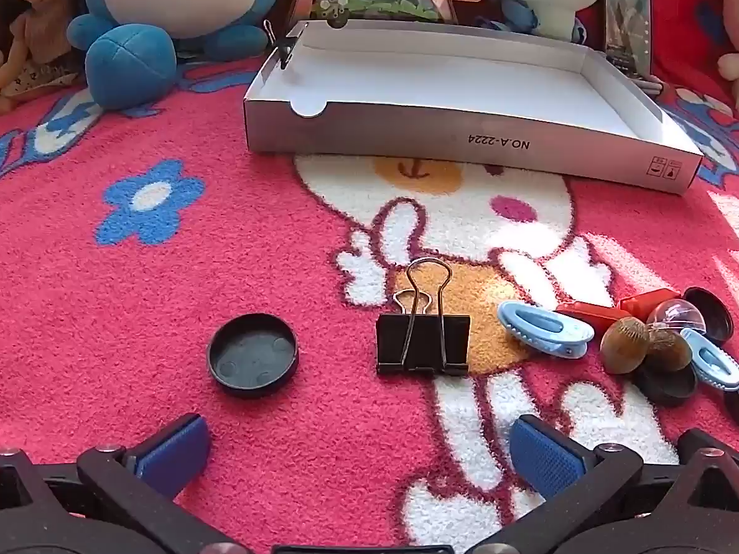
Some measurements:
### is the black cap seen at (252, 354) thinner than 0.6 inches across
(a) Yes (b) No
b

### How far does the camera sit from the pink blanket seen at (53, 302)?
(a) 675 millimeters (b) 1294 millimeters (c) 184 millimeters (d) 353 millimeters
c

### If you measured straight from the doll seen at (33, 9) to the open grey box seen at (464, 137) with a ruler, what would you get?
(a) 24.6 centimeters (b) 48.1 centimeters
b

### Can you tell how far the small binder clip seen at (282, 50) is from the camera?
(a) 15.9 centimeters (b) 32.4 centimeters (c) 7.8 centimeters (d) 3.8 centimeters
b

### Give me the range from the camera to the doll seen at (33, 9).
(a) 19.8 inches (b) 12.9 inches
b

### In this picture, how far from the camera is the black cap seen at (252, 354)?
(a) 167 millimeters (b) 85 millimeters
a

